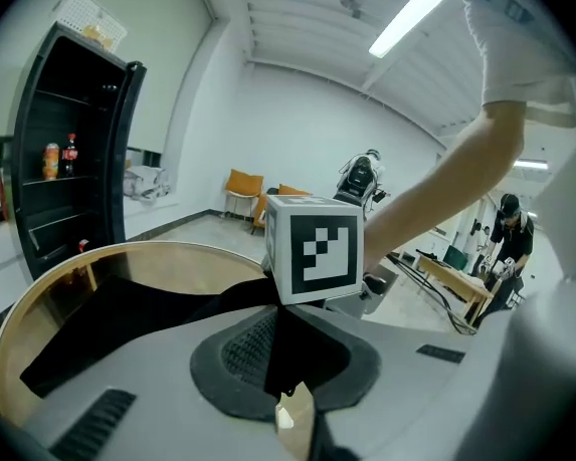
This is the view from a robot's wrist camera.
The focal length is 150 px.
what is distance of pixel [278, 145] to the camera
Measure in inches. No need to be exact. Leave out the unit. 87
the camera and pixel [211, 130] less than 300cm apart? Yes
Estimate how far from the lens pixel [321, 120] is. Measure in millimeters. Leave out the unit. 2123
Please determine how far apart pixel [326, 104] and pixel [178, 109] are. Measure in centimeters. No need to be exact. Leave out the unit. 218
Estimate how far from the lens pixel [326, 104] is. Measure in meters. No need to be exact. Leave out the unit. 2.05
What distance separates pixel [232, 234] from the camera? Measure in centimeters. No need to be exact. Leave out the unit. 180
